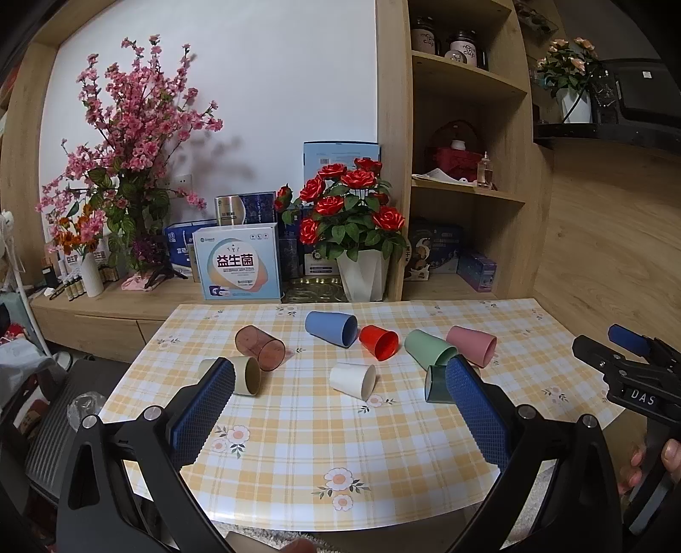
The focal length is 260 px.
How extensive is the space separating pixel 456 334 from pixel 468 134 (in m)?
0.778

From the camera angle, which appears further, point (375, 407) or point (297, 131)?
point (297, 131)

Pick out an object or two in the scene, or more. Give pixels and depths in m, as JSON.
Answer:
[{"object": "checked table", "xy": [298, 447], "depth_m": 0.332}, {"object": "red rose pot", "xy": [362, 272], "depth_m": 0.727}]

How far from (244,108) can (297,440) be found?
107.6 centimetres

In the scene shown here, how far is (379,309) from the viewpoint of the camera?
0.721 m

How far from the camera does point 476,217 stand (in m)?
0.951

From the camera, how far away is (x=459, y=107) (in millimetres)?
797

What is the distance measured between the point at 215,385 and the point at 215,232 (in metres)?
0.741

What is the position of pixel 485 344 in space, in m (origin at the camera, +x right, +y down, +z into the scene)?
(0.296, 0.125, 0.462)

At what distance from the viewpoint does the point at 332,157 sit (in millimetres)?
841

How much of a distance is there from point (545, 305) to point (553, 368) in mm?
352

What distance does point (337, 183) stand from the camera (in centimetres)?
61.4

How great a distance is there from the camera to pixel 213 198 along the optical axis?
951mm

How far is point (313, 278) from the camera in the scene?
37.34 inches

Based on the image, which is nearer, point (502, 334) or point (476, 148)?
point (502, 334)

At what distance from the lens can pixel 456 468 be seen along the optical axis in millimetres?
283

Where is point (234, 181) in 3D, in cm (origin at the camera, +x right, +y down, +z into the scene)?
(-41.5, -40.4, 93.1)

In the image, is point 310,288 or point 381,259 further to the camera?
point 310,288
